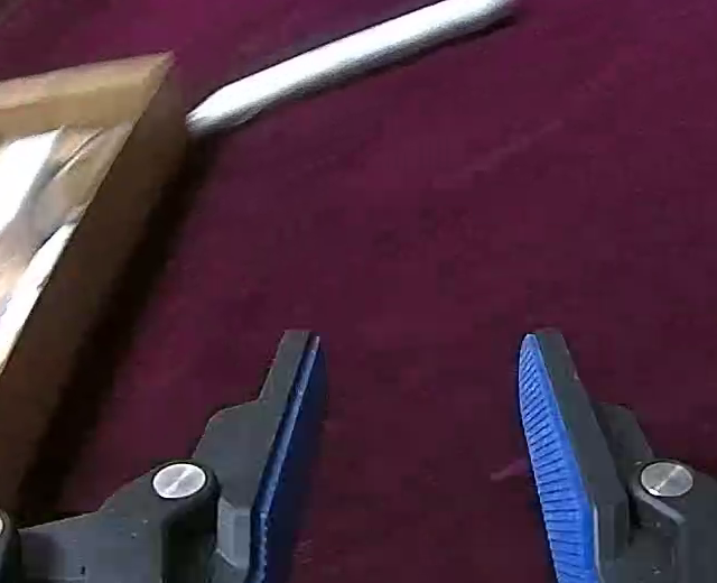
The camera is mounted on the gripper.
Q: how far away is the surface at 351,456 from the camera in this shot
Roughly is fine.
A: 19 centimeters
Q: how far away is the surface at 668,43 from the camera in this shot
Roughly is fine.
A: 22 centimeters
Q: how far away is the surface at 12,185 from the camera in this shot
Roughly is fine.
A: 30 centimeters
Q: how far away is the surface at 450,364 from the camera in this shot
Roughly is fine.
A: 19 centimeters
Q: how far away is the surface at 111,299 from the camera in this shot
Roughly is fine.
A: 27 centimeters
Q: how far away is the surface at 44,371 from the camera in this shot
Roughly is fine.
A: 24 centimeters
